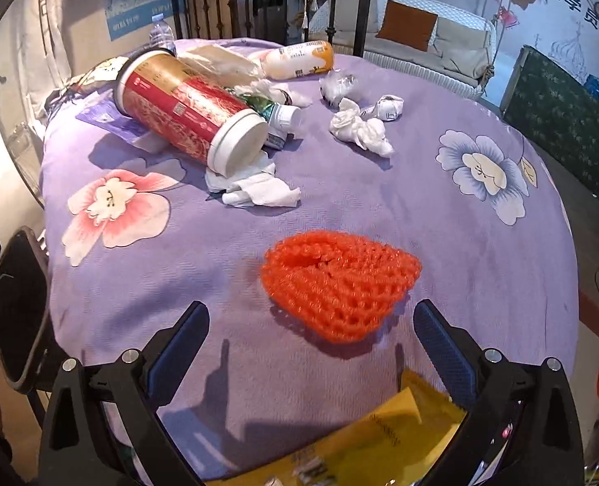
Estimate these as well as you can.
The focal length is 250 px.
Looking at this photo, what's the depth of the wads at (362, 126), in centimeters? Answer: About 24.0 cm.
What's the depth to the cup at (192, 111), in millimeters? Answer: Depth: 172 mm.
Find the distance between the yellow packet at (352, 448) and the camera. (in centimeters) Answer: It's roughly 8.5 cm from the lens.
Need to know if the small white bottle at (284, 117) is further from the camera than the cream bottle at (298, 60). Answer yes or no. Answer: no
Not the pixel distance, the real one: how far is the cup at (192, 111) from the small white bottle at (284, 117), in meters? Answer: Around 0.093 m, point to point.
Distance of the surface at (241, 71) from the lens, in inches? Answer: It's about 9.0 in away.
